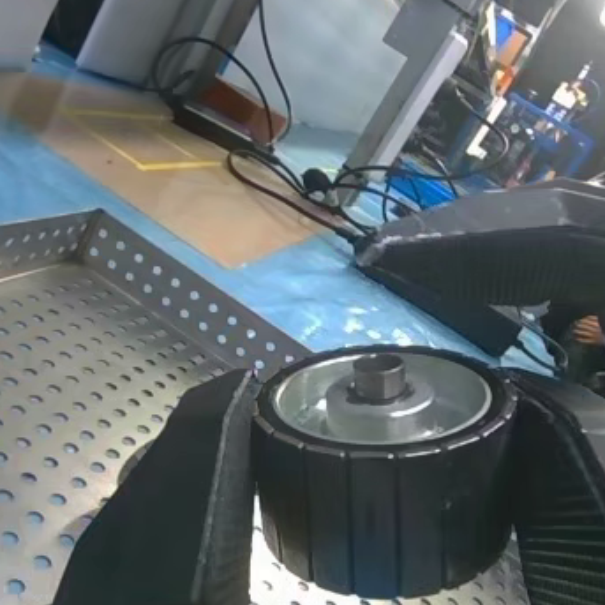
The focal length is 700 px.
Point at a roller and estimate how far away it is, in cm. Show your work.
Location: (383, 464)
Opposite edges: (254, 472), (508, 472)
Span in pixels = 508 - 254 = 254 px
True span ≈ 3.4 cm
Depth = focal length · true span / span in pixels = 700 · 3.4 / 254 = 9.4 cm
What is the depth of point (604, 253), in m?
0.121
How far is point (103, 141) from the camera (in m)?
0.671
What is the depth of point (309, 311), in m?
0.573
